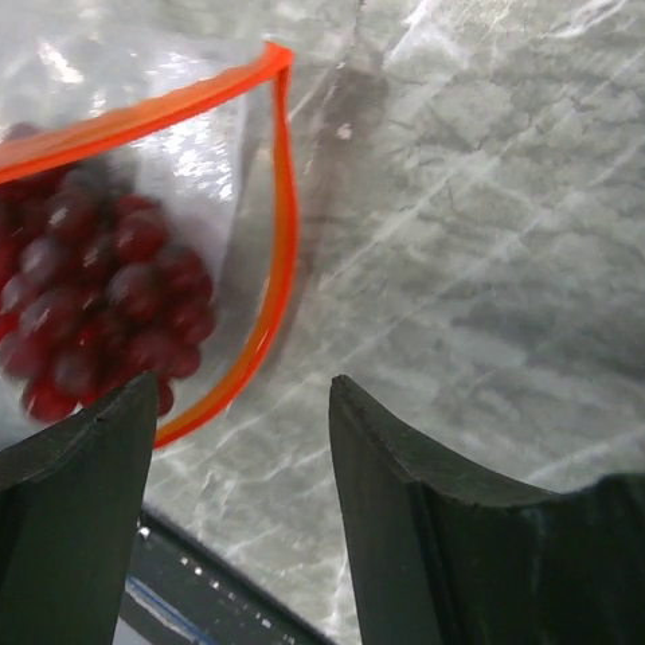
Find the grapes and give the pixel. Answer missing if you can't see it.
[81, 304]

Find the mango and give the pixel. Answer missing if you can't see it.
missing

